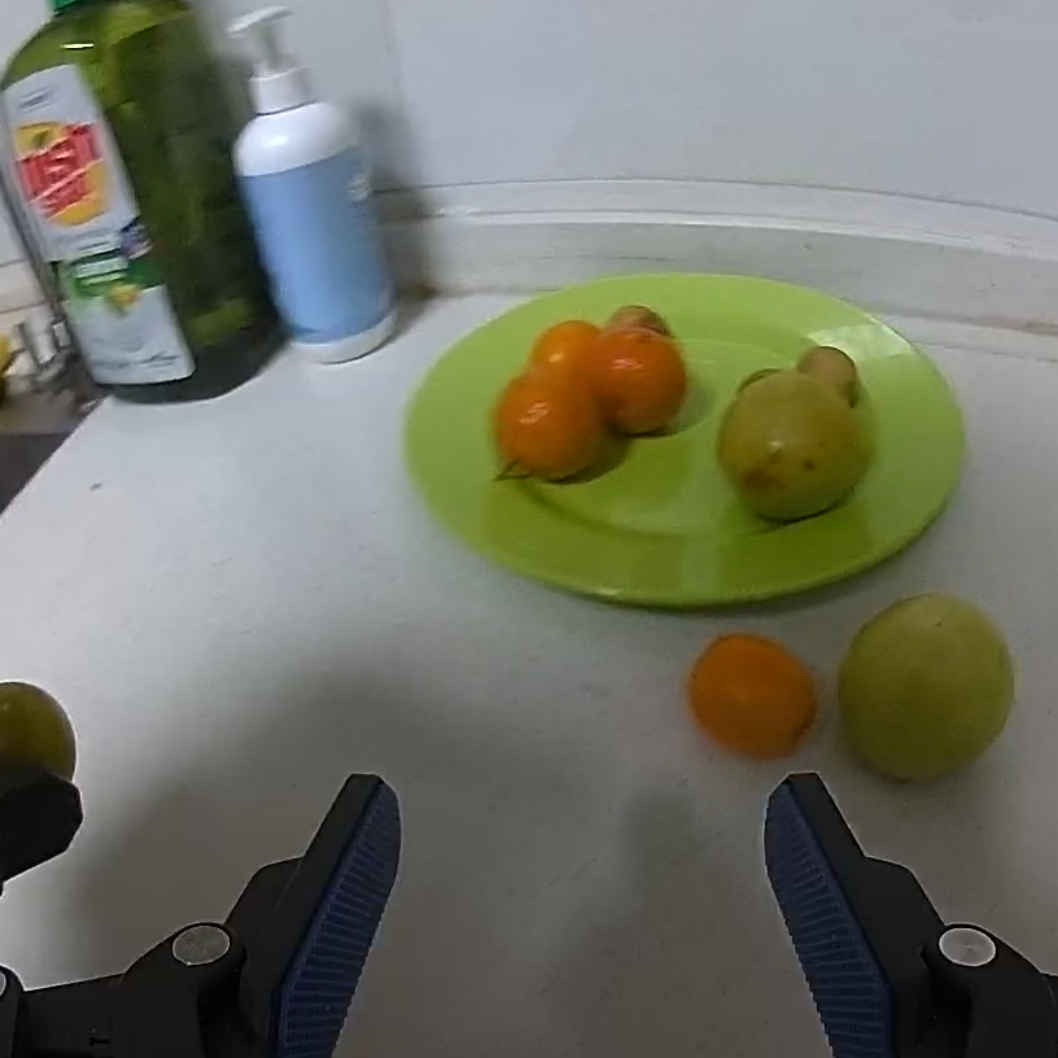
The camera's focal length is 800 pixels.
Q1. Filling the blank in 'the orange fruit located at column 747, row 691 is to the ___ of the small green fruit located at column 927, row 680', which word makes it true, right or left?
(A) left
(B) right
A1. A

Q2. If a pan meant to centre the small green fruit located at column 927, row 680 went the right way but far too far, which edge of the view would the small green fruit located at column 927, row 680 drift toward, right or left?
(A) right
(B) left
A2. B

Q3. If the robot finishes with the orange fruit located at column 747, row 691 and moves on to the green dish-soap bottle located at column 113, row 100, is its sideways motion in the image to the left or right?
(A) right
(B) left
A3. B

